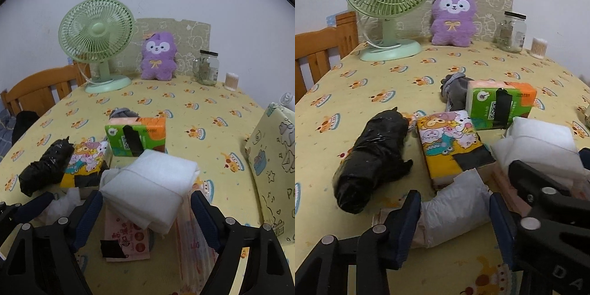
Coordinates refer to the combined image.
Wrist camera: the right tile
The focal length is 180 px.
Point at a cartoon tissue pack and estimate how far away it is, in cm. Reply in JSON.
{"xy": [452, 147], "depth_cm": 14.2}
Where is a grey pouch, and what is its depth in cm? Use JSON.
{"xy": [452, 88], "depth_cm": 20.8}
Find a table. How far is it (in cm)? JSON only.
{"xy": [341, 132], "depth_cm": 18.0}
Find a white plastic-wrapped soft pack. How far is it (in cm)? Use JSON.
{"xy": [452, 208], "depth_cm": 11.0}
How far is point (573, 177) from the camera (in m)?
0.116
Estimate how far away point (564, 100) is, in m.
0.289
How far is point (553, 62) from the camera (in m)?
0.518
